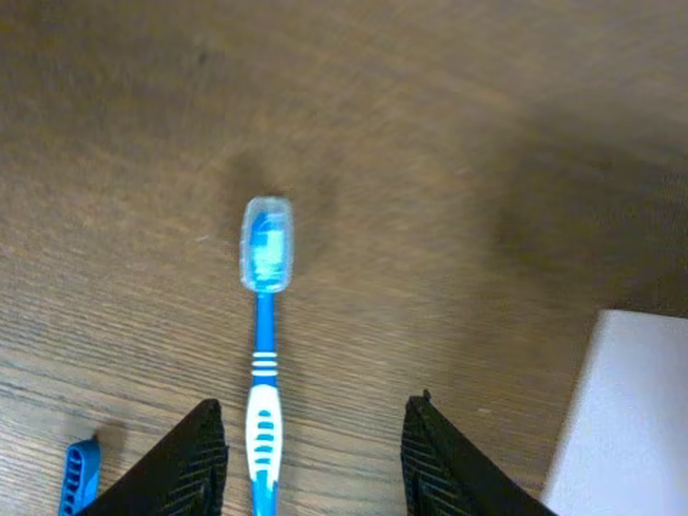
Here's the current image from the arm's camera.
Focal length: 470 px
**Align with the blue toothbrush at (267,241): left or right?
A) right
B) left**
B

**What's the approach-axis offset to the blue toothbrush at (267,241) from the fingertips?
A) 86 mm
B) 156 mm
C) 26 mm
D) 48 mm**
A

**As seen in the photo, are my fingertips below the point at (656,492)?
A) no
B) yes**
A

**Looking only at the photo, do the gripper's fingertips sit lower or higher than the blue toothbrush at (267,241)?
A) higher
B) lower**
B

